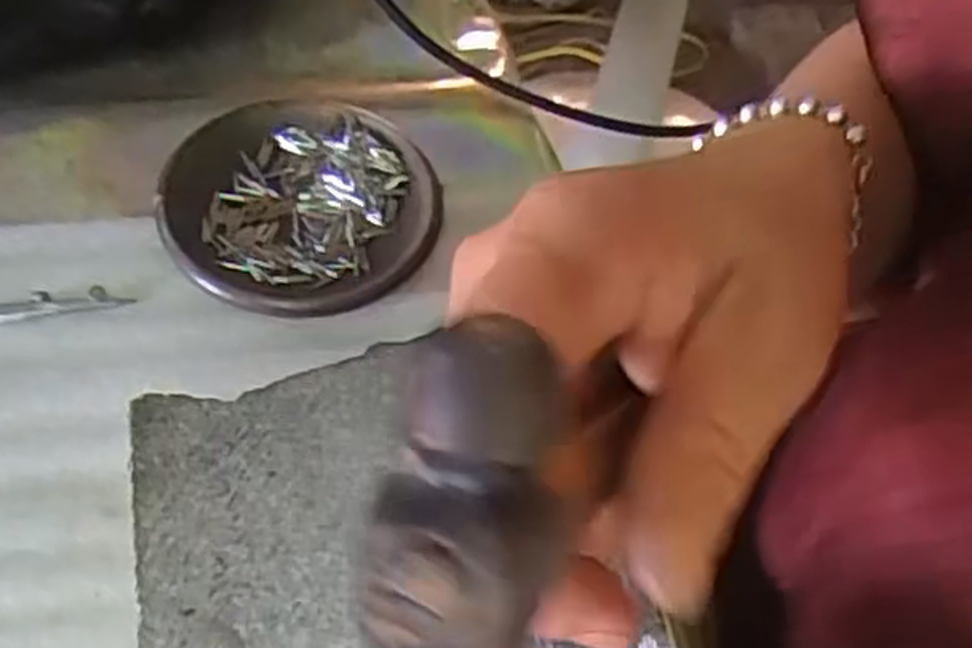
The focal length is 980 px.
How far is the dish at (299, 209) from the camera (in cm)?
41.0
